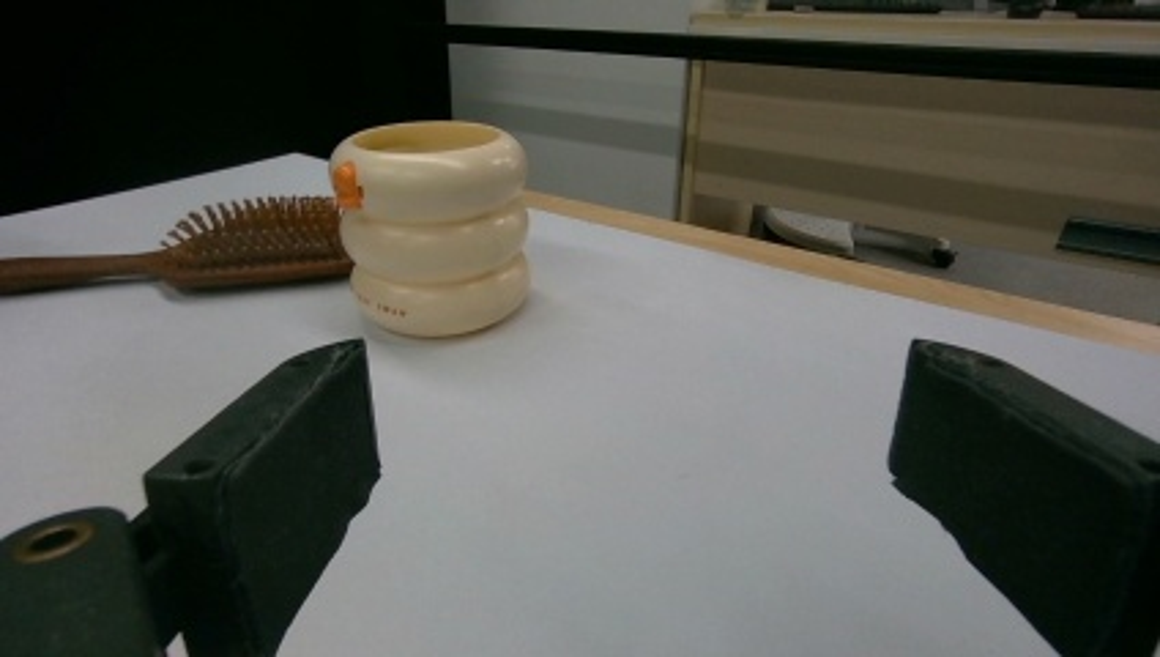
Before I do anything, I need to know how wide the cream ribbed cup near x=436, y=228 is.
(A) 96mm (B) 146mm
A
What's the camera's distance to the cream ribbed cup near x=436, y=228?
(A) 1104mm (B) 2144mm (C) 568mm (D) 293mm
D
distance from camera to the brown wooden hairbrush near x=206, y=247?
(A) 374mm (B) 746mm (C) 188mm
A
